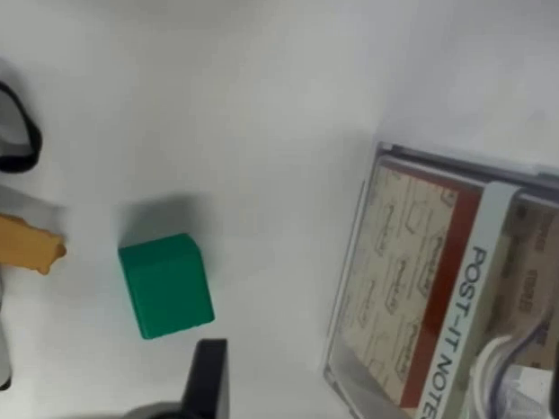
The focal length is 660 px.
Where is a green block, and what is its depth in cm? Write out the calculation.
Pixel: (162, 262)
Edges: (156, 240), (180, 330)
Size in pixels = √((180 − 156)² + (330 − 240)²) = 93 px
Real size ≈ 3.7 cm
Depth = focal length × real size ÷ size in pixels = 660 × 3.7 ÷ 93 = 26.3 cm
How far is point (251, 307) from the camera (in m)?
0.30
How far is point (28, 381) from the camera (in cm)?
27.7
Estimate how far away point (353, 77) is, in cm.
27.7
